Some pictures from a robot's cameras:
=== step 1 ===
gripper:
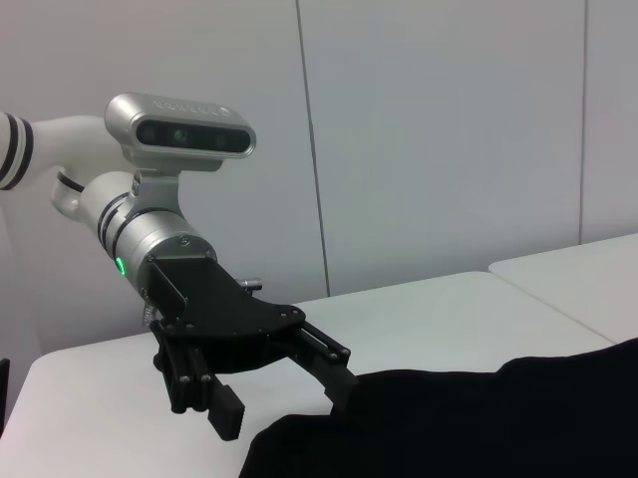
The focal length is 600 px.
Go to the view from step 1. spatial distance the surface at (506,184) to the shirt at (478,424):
0.477 m.
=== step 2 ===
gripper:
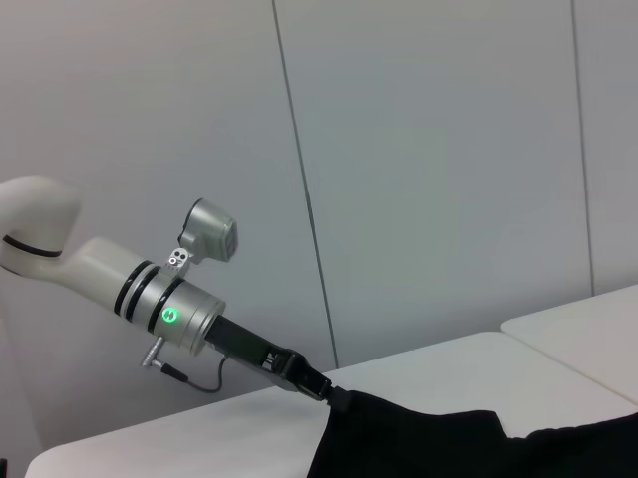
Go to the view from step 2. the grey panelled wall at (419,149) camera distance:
0.812 m.
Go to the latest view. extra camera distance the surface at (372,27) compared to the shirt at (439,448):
0.230 m.
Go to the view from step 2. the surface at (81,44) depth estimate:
0.709 m.
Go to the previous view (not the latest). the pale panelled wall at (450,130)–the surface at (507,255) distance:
0.221 m.
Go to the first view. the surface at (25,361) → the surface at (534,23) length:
0.836 m.
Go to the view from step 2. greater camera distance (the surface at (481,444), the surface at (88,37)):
The surface at (88,37).
